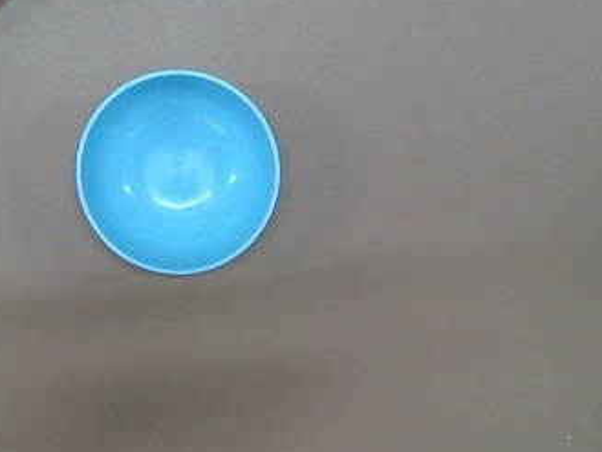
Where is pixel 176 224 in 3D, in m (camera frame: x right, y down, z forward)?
(-0.090, -0.001, 0.503)

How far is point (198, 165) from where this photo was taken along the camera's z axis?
1.653 feet

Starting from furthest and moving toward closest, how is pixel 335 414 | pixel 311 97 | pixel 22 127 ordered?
pixel 335 414, pixel 311 97, pixel 22 127

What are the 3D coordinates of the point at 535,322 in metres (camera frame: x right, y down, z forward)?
(0.183, 0.078, 0.588)

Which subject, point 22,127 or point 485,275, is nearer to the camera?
point 22,127

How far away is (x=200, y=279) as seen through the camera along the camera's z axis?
534mm

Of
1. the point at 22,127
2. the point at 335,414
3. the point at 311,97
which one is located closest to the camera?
the point at 22,127

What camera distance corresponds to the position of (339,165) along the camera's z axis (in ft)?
1.777

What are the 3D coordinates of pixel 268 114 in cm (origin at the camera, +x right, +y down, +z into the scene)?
(-2.6, -8.0, 52.7)

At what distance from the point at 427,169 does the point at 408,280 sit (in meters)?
0.086

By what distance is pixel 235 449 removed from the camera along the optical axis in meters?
0.558

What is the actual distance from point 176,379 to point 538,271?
11.61 inches

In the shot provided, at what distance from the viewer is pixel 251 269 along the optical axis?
0.540 m

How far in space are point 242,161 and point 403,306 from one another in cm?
17.5

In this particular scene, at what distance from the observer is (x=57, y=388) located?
524 mm

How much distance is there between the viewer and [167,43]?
507 millimetres

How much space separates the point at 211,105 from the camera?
0.485m

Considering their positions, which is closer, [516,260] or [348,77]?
[348,77]

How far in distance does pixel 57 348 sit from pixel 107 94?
0.195 m

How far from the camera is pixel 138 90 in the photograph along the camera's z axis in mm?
465

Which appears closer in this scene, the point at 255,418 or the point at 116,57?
the point at 116,57

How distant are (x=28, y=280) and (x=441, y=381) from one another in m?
0.335

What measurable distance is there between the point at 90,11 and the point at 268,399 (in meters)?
0.318
